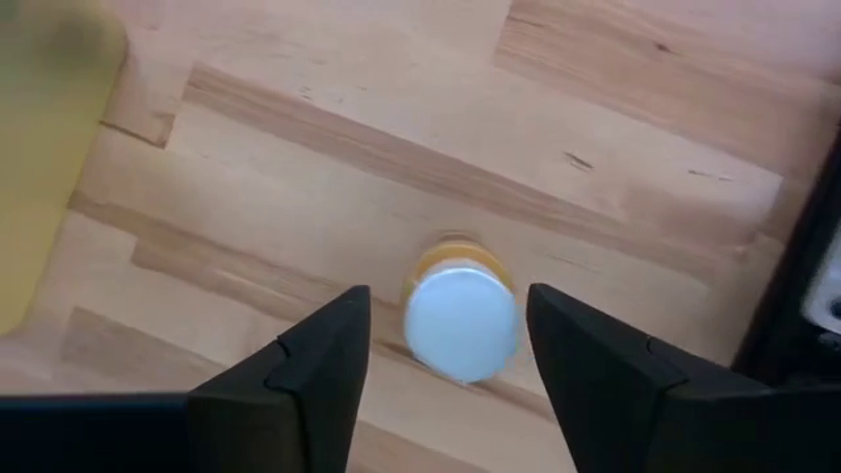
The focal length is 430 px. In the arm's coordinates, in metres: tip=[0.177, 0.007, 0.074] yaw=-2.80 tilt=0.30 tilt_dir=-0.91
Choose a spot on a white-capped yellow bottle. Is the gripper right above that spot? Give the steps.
White-capped yellow bottle: at (459, 319)
Going straight down, the gripper lands at: (459, 305)
Offset right in the image ~ 0.000 m
Offset up in the image ~ 0.000 m
Image right, in the arm's axes = (cos(yaw), sin(yaw)) = (cos(-2.80), sin(-2.80)) = (-0.942, -0.335)
Image up, in the arm's axes = (-sin(yaw), cos(yaw)) = (0.335, -0.942)
Move = offset right * image right + offset up * image up = 0.000 * (-0.942, -0.335) + 0.000 * (0.335, -0.942) = (0.000, 0.000) m
Goal = tip + move = (0.177, 0.007) + (0.000, 0.000) = (0.177, 0.007) m
Length of the move = sqrt(0.000**2 + 0.000**2) = 0.000 m
Lined up (within 0.02 m)? 0.000 < 0.02, so yes
